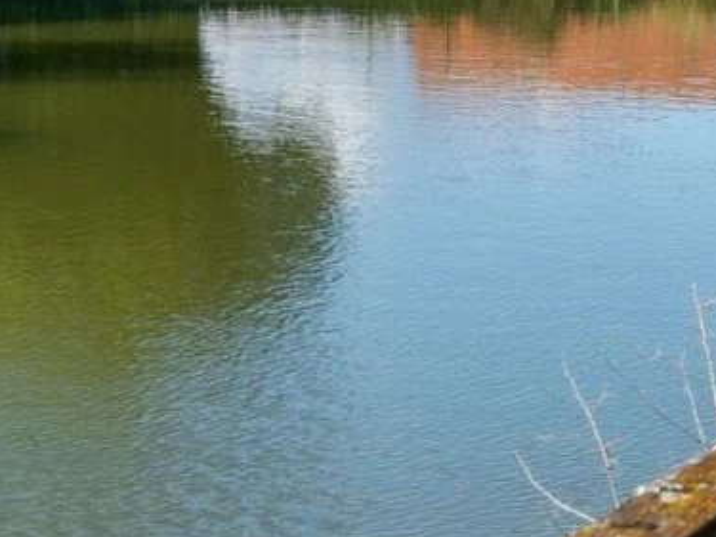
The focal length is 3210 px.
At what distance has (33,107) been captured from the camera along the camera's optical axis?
19.3m

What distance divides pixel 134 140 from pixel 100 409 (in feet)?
24.3

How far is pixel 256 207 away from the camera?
15.1 m

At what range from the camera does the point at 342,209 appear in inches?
596

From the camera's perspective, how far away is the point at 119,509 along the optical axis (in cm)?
900

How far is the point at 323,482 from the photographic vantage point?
9.41 m

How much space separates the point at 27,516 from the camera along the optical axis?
8.89m

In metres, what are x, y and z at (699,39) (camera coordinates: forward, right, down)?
(24.17, 2.50, -1.69)

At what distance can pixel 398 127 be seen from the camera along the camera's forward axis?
60.6ft

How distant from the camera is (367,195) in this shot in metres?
15.6

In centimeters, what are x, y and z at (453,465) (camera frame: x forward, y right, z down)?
(970, 28, 59)

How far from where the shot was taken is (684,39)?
2419 centimetres

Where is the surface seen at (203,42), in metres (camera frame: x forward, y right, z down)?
(23.56, -1.13, -1.65)
